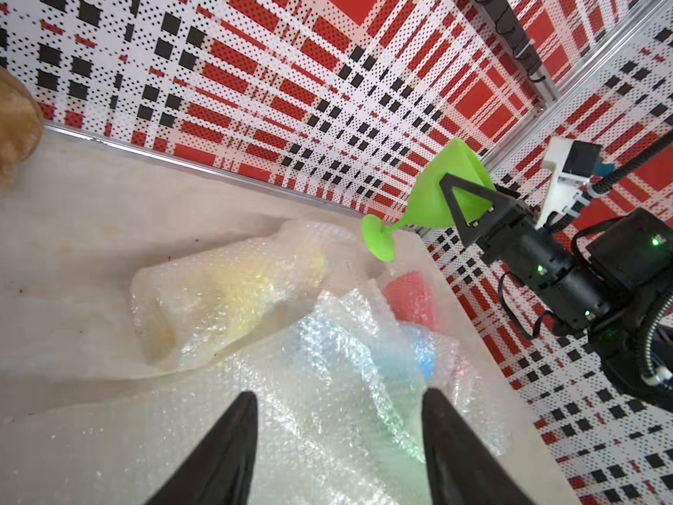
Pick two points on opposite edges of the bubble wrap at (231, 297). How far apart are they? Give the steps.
True span ≈ 25.4 cm
Opposite edges: (136, 329), (338, 263)
Span in the image = sqrt((338 - 136)^2 + (329 - 263)^2) = 213 px
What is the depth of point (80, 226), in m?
0.330
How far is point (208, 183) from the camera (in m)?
0.495
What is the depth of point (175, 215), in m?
0.417
